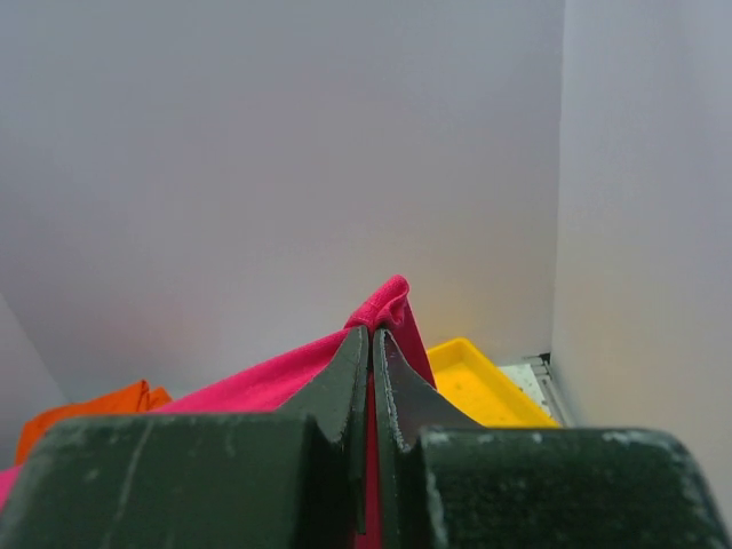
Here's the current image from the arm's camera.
The spot at 77,187 — depth? Spell it out.
eighty-five centimetres
Please identify which of the spot at 562,337 and the spot at 406,110 is nearest the camera.
the spot at 406,110
The spot at 130,128 to the spot at 451,104, how far? Spell it out.
fifty-seven centimetres
What's the z-distance of the spot at 339,392 from the camera? Spell it out.
nine centimetres
Find the depth of the spot at 130,128. Spell it out.
eighty centimetres
Could you work out the distance between the spot at 77,187 and the spot at 339,392? Spell it out.
ninety-seven centimetres
How far from the spot at 406,110 is the spot at 553,211? Spell it out.
thirty-four centimetres
depth of the spot at 553,211
Spell it out.
eighty-seven centimetres
